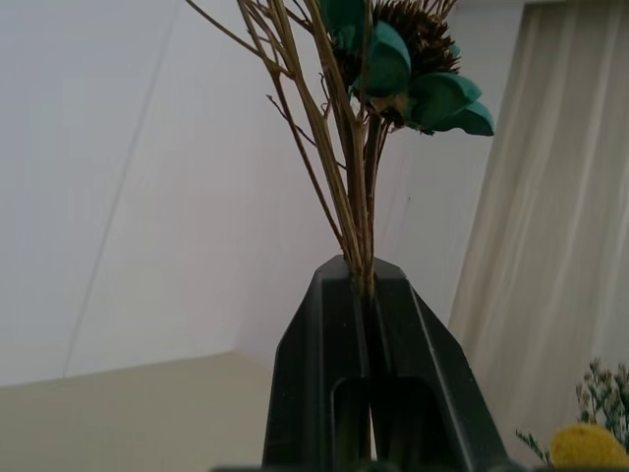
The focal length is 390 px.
Input: Camera-to-spot at pixel (137, 193) range? In meters, please. Answer in JSON.
Output: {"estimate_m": 0.561}
Input: Which object lies further away from the lens, the spot at pixel (341, 341) or the spot at pixel (82, 258)? Answer in JSON.
Output: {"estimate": "spot at pixel (82, 258)"}
Input: Assess if the spot at pixel (145, 82) is at a larger distance from the camera than the spot at pixel (512, 263). Answer in JSON.
Output: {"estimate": false}
Input: what depth is the spot at pixel (147, 171) at
In meters, please. Answer in JSON.
Output: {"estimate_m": 0.567}
Input: What's the 3D distance the spot at pixel (14, 387) to the spot at pixel (137, 193)? In meters, please. Answer in JSON.
Output: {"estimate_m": 0.307}
Input: So how far is the spot at pixel (147, 171) from the spot at pixel (145, 82)? In meters, please. Answer in JSON.
Output: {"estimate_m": 0.125}
Input: What depth does the camera see the spot at pixel (14, 387) at? In meters, please. Answer in JSON.
Output: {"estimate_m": 0.508}
